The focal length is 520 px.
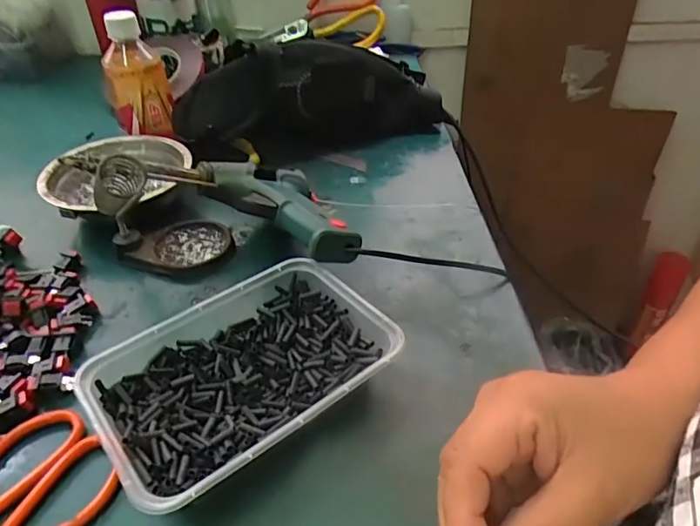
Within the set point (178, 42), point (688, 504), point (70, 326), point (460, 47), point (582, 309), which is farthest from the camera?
point (582, 309)

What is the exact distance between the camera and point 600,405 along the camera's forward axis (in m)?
0.210

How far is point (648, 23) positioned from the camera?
0.719 m

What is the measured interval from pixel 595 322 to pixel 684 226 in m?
0.243

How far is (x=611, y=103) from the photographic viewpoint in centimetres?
80.7

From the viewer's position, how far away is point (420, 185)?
0.500 meters

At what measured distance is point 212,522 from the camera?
268mm

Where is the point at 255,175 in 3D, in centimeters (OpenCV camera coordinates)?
(-7.8, -7.2, 42.9)

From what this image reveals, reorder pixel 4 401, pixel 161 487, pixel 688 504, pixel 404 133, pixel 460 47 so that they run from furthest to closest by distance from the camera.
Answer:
pixel 460 47 > pixel 404 133 > pixel 4 401 > pixel 161 487 > pixel 688 504

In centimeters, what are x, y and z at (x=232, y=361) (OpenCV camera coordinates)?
(-7.3, 6.1, 32.5)

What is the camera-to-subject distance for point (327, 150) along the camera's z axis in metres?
0.558

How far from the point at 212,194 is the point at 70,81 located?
0.541 m

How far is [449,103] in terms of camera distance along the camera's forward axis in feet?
2.831

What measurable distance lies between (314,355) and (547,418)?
0.164 metres

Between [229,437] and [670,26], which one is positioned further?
[670,26]

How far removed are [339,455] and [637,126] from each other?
2.566 ft

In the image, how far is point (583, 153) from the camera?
849 mm

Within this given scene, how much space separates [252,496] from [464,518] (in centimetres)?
13.3

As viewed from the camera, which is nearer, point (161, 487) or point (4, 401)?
point (161, 487)

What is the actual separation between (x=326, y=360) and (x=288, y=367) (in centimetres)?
2.5

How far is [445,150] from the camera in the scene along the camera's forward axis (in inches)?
22.05

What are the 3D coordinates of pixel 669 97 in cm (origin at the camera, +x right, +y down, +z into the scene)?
(48.8, -25.2, 79.9)
